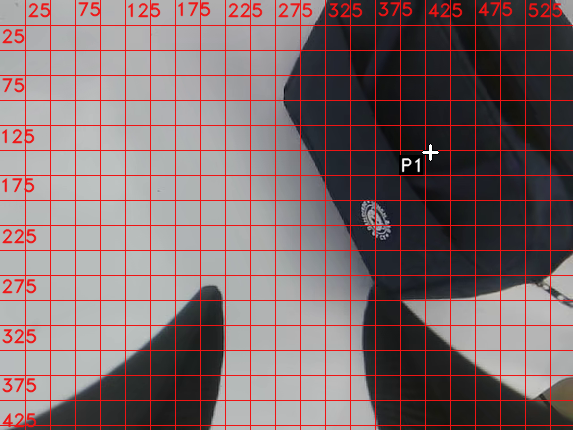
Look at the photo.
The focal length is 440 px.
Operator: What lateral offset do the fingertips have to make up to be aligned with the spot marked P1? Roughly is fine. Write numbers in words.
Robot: Right: eighty-one millimetres.
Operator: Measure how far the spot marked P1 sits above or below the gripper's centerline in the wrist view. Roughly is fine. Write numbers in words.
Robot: Up: six millimetres.
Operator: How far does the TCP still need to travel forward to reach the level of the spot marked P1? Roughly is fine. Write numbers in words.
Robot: One hundred fifty-two millimetres.
